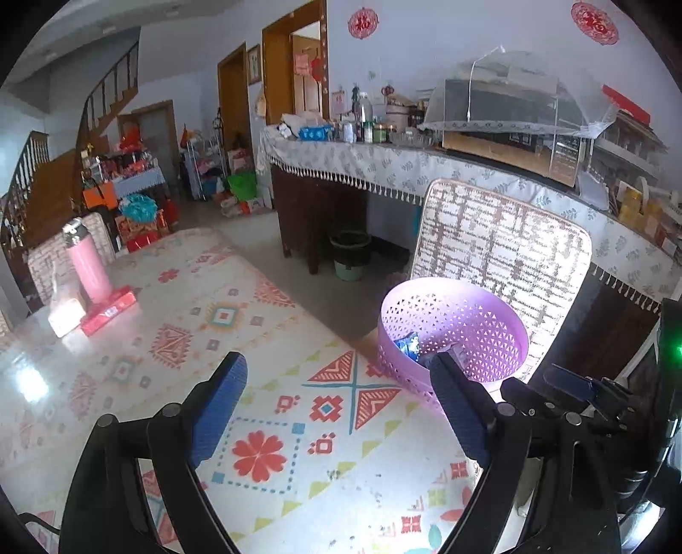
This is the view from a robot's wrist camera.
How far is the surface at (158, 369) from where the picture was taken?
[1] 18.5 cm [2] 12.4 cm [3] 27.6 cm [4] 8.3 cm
[3]
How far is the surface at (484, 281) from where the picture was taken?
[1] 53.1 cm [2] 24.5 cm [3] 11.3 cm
[1]
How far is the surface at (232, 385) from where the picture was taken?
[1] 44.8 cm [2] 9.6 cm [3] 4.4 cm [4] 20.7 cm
[2]
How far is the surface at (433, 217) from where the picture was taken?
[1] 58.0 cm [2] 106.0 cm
[1]
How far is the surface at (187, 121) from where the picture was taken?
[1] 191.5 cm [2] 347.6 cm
[2]
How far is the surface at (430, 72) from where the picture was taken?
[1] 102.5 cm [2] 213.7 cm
[1]
